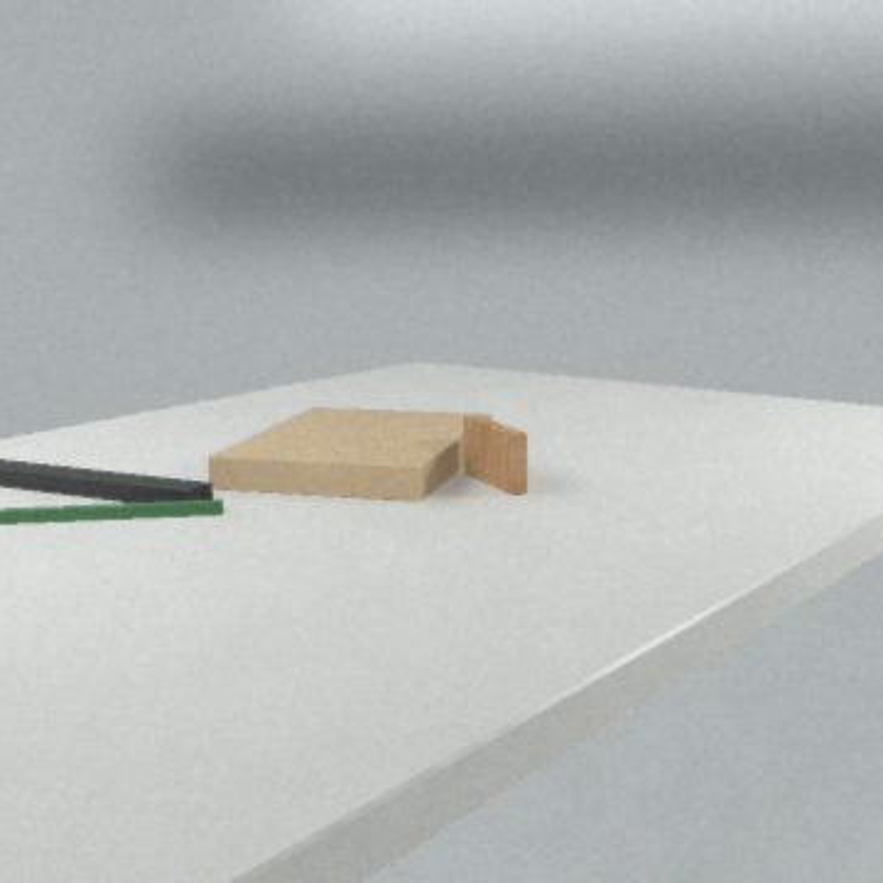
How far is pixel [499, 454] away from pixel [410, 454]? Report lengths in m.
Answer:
0.06 meters
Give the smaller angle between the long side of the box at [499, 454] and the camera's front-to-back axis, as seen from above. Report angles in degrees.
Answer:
24 deg
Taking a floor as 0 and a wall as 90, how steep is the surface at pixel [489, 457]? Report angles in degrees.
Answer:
90 deg
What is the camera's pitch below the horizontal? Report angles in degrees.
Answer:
11 deg
